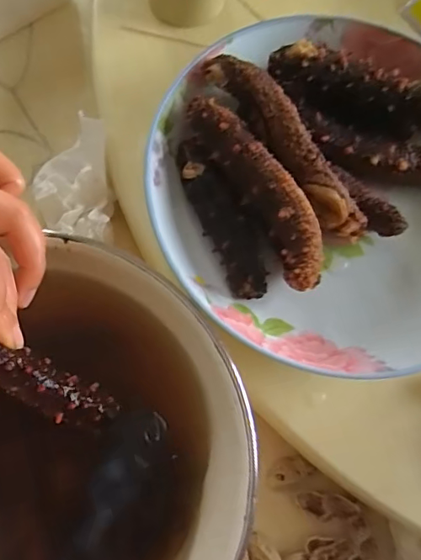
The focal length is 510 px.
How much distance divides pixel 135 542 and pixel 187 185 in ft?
0.593

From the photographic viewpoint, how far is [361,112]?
0.924 ft

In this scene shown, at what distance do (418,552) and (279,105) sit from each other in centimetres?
24.3

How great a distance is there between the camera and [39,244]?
0.738 feet

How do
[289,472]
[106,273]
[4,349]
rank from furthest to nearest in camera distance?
[289,472], [106,273], [4,349]

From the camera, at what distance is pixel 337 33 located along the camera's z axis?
299mm

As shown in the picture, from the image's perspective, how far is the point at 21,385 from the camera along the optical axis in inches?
8.38

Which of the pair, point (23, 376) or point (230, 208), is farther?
point (230, 208)

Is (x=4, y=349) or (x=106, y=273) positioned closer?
(x=4, y=349)

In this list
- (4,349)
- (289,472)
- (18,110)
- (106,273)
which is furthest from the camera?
(18,110)

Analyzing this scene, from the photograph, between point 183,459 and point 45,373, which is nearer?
point 45,373

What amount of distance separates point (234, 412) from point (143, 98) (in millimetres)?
191

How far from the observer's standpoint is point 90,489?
21.4 cm

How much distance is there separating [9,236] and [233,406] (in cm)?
12.7

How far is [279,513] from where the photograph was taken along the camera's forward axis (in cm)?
29.8

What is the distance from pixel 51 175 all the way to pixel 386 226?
7.78 inches

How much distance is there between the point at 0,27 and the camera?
33.5 cm

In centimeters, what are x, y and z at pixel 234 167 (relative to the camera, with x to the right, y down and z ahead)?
(1.0, -5.6, 25.7)

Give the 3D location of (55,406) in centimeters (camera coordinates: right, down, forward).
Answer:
(-7.1, 5.8, 22.1)

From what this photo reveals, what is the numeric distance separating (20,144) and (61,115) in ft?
0.111

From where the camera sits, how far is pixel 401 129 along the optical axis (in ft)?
0.931

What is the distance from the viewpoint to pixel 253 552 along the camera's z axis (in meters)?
0.284

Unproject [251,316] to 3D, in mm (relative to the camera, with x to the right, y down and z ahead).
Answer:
(19, 19, 265)
